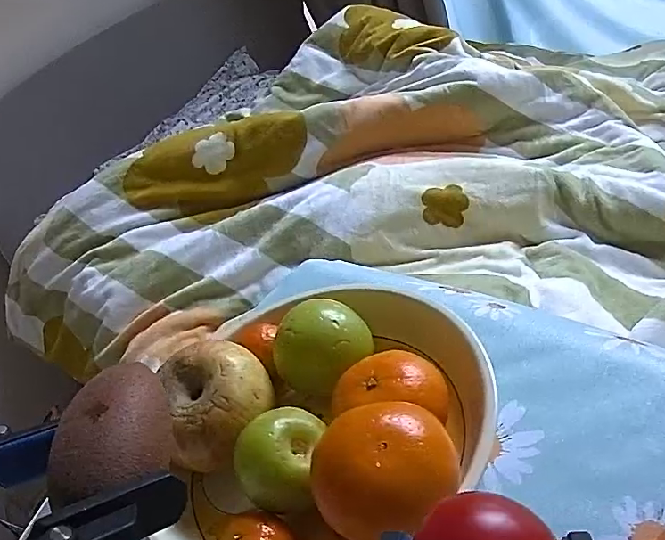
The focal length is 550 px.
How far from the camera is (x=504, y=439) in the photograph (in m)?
0.26

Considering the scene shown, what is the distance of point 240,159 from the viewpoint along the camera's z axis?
92.6 centimetres

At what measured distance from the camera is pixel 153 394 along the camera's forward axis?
7.10 inches

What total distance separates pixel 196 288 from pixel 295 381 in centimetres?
55.3

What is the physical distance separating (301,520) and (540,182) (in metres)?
0.57

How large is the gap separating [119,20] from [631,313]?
1.31 m

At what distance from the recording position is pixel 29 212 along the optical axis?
3.662 ft

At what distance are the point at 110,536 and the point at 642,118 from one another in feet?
3.17

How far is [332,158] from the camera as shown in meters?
0.89

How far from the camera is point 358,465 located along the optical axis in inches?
7.35

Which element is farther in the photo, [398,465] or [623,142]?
[623,142]

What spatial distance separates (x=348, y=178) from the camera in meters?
0.82

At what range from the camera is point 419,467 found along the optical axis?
0.18 m

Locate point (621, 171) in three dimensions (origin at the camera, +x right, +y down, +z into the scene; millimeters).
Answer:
(377, -152, 667)

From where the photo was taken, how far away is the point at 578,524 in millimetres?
208

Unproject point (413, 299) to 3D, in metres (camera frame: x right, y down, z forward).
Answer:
(0.046, 0.017, 0.311)

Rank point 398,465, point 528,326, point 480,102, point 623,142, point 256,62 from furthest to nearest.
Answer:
point 256,62 > point 480,102 > point 623,142 > point 528,326 > point 398,465

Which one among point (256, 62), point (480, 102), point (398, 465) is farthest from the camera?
point (256, 62)

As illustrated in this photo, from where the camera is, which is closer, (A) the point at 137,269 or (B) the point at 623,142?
(B) the point at 623,142

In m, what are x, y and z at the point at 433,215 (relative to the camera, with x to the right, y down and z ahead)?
(0.132, -0.075, 0.727)

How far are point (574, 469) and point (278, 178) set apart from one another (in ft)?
2.49

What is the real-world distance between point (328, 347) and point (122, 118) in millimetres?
1185

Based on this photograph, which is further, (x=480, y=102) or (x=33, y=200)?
(x=33, y=200)
